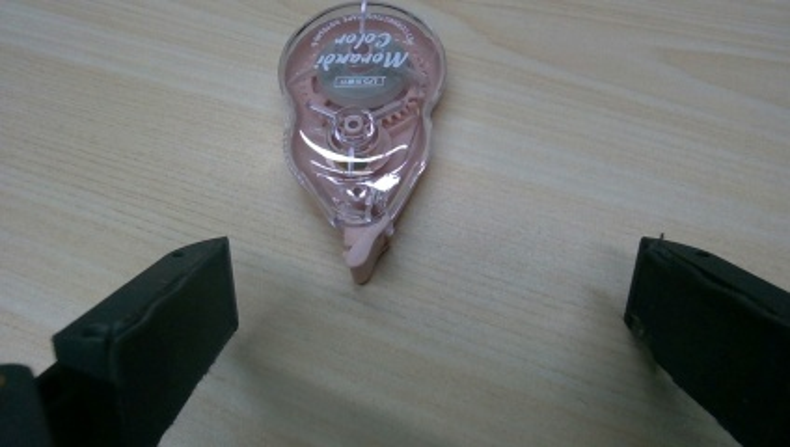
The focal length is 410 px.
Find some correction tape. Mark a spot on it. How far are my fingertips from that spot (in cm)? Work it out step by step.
Where the fingertips would meet: pixel (426, 246), depth ≈ 11.2 cm
Correction tape: pixel (364, 54), depth ≈ 12.1 cm
Forward = object depth − fingertip depth = 12.1 − 11.2 = 0.9 cm
Right of the fingertips ≈ -1.8 cm
Down from the fingertips ≈ -5.7 cm
Distance = √(forward² + right² + down²) = √(0.9² + (-1.8)² + (-5.7)²) = 6.0 cm
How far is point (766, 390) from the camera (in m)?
0.058
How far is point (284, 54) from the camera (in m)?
0.127
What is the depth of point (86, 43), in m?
0.155
